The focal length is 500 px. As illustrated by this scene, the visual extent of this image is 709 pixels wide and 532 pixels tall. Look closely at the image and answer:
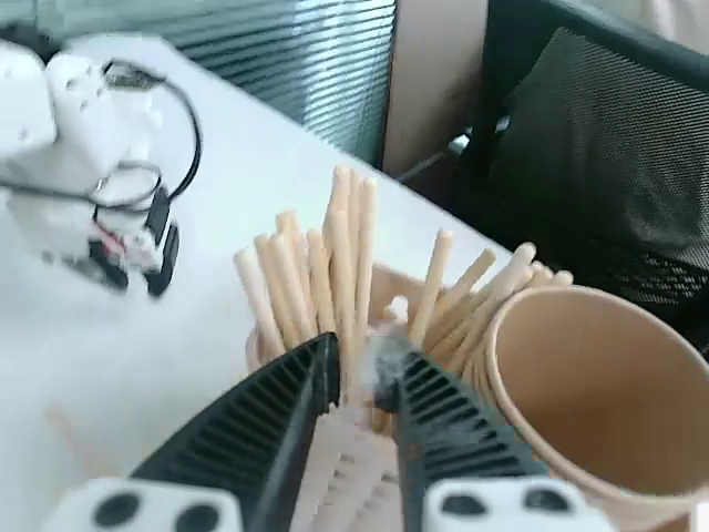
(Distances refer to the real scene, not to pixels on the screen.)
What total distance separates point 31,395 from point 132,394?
0.207 ft

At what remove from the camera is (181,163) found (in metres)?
0.519

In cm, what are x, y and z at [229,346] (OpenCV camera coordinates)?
(-9.1, 6.8, 38.9)

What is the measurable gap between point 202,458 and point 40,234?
0.797 feet

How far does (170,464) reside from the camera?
0.283 ft

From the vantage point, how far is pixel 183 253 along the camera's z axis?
44.3 cm

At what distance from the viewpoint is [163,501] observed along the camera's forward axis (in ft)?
0.241

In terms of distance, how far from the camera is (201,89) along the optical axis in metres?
0.626

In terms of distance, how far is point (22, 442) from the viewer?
12.31 inches

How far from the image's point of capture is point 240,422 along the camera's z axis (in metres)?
0.096

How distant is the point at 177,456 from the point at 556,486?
0.063m

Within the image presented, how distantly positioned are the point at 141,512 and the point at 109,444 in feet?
0.954

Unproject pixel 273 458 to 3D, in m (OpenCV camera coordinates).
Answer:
(-0.013, 0.035, 0.089)

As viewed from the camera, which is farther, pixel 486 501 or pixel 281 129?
pixel 281 129

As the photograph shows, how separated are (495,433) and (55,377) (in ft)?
1.129

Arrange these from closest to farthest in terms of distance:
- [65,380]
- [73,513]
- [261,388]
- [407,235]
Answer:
[73,513], [261,388], [65,380], [407,235]

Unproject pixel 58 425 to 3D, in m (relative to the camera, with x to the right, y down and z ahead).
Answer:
(-0.186, 0.107, 0.324)

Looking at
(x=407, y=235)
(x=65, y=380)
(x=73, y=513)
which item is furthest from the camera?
(x=407, y=235)

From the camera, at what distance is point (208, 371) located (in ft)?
1.214

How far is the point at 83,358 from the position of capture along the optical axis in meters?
0.360

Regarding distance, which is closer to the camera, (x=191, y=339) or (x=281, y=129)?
(x=191, y=339)

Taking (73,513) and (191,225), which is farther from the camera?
(191,225)

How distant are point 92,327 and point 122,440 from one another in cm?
9.6
